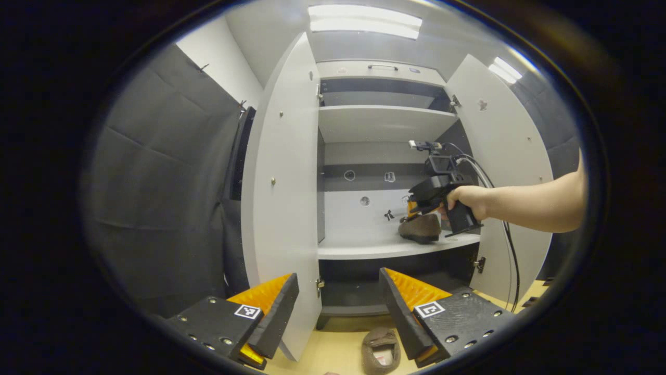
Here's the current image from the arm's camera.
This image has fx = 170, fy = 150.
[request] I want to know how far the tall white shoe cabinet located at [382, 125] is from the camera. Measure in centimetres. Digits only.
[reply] 55.4
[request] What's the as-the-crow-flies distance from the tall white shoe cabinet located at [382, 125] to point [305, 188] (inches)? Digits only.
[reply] 16.5
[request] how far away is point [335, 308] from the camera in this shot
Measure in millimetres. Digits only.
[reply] 368
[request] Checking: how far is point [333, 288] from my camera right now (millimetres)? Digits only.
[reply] 495
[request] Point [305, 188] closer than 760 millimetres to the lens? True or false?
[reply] True
